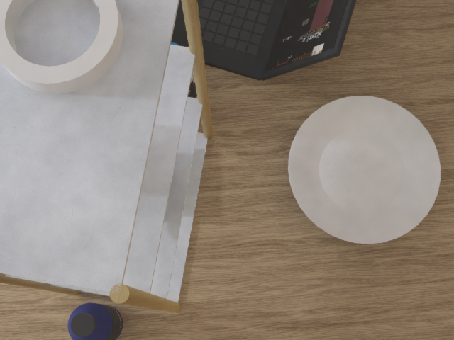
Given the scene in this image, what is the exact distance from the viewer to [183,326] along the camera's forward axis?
40.34 inches

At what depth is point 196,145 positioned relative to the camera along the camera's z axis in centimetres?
108.0

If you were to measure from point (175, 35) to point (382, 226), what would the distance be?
45.2 cm

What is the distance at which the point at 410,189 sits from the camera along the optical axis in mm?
1059

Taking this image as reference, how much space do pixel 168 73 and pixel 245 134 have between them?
366mm

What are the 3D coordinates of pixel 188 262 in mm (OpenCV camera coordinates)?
(-60, 143, 1046)

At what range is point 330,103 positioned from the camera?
1.07 meters

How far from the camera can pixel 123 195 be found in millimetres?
532

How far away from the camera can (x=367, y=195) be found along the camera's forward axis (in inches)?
41.78

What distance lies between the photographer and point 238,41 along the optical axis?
1.11 m

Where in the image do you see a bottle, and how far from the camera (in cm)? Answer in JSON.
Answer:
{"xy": [95, 322], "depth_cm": 89.5}

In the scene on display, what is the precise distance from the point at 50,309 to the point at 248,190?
1.164ft

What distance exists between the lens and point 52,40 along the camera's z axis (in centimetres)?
56.2

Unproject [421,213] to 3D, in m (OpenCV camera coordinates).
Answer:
(0.296, 0.067, 1.037)

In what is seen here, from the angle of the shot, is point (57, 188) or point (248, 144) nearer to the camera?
point (57, 188)

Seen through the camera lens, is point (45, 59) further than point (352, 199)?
No

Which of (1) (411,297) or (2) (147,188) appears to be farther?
(1) (411,297)

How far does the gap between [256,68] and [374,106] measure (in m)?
0.20
